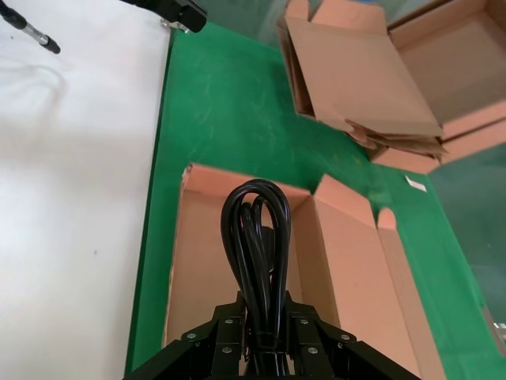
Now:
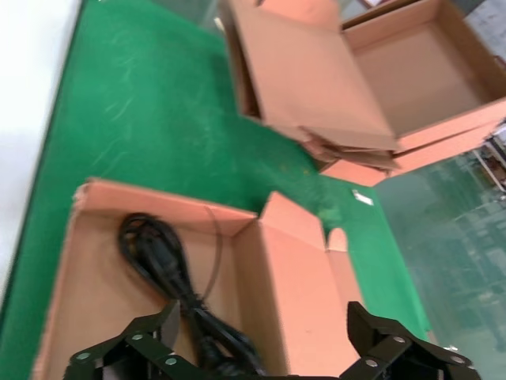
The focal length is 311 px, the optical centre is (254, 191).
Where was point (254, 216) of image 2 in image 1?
[309, 193]
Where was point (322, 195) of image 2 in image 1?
[372, 181]
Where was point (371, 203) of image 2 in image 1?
[425, 189]
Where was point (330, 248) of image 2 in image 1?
[378, 225]
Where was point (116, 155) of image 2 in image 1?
[203, 149]
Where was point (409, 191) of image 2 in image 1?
[487, 186]
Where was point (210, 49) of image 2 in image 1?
[270, 60]
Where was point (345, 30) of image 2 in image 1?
[391, 31]
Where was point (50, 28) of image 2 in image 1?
[153, 60]
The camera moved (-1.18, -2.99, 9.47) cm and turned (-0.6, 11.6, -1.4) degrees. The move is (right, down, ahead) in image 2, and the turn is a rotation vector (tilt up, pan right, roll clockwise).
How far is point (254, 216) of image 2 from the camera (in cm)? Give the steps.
Match in image 1: (309, 193)
Lens distortion: small
Corrected for the turn = (309, 193) rotated by (0.6, -11.6, 1.4) degrees = (245, 190)
Disparity in y = 190 - 216 = -26 px
Pixels from centre = 190 - 191 = -1 px
Depth = (focal length × move down - pixels from centre × move ahead) / disparity = (311 × (-2.99) - (-1) × 9.47) / (-26) = (-929.89 - (-9.47)) / (-26) = -920.42 / (-26) = 35.4 cm
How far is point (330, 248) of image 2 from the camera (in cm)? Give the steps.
Match in image 1: (378, 225)
Lens distortion: small
Corrected for the turn = (378, 225) rotated by (0.6, -11.6, 1.4) degrees = (309, 222)
Disparity in y = 222 - 248 = -26 px
Pixels from centre = 222 - 191 = 31 px
Depth = (focal length × move down - pixels from centre × move ahead) / disparity = (311 × (-2.99) - 31 × 9.47) / (-26) = (-929.89 - 293.57) / (-26) = -1223.46 / (-26) = 47.1 cm
